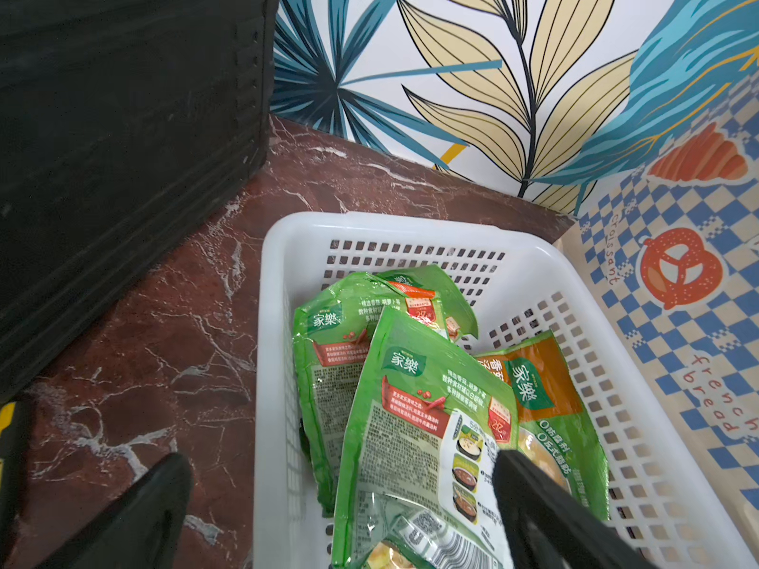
The fingertips would come level with the black case @ 78,121 after a forward move of 119 mm.
The lateral and vertical move bringing the gripper in line with the black case @ 78,121 is 135 mm to the left and 84 mm up.
For the fingertips to be even with the green packet @ 432,419, the arm must advance 84 mm.
The lateral shift required before the jaws line up with the white perforated basket @ 523,289 is 170 mm to the right.
